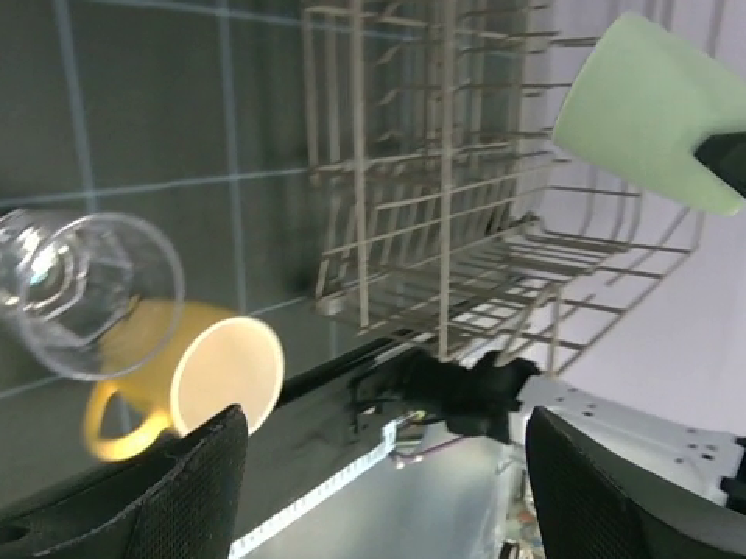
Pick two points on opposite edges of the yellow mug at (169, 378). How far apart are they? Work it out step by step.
Actual size ≈ 11.6 cm
Edge pixels: (91, 394), (282, 355)
Apparent size = √((282 - 91)² + (394 - 355)²) = 195 px
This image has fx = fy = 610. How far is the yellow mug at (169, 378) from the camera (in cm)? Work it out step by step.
Distance from the camera = focal length · actual size / apparent size = 610 · 11.6 / 195 = 36.3 cm
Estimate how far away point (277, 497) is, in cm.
56.5
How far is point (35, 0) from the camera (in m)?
0.318
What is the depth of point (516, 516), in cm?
105.3
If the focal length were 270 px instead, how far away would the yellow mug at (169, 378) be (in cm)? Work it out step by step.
Distance from the camera = focal length · actual size / apparent size = 270 · 11.6 / 195 = 16.1 cm
